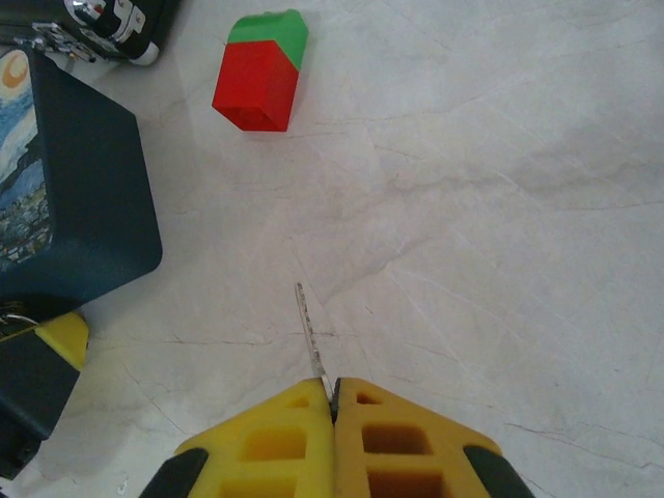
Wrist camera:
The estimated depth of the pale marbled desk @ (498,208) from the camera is 0.19 m.
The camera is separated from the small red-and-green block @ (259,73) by 0.22 m.
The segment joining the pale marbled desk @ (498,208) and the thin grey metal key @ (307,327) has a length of 0.11 m.
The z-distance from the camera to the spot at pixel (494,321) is 0.18 m.
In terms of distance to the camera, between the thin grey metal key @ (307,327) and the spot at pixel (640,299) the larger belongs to the thin grey metal key @ (307,327).
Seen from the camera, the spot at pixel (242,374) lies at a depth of 0.22 m.
